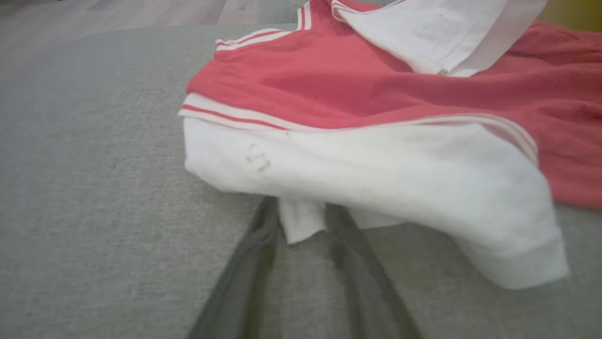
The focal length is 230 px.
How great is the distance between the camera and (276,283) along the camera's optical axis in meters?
0.08

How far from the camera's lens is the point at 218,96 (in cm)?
11.3

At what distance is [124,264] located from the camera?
8.3 centimetres

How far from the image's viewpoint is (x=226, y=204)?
0.322 feet

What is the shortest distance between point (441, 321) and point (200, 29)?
273 millimetres

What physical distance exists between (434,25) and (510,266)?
168 millimetres

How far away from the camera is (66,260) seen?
3.31 inches

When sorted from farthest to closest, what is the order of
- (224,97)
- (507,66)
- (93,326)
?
(507,66) → (224,97) → (93,326)

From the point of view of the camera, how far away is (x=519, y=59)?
0.18m

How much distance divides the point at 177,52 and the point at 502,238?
23.1 cm

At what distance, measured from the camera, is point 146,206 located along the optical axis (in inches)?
3.84

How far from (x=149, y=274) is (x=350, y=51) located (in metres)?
0.17

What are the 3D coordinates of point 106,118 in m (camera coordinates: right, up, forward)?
(-0.116, 0.026, 0.133)

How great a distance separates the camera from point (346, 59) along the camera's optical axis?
150 millimetres

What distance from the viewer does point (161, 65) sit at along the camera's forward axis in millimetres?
172

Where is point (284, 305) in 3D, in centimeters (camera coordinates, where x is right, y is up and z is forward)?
(-0.5, -4.8, 7.6)

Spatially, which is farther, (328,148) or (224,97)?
(224,97)

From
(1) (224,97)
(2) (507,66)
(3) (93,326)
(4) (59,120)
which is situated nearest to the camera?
(3) (93,326)

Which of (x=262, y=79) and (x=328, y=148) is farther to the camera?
(x=262, y=79)

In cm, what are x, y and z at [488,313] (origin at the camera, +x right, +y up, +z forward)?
(6.6, -5.2, 7.5)

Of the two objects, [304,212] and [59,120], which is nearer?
[304,212]

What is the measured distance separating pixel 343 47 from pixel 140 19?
1.35 meters

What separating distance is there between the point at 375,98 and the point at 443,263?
0.09 m
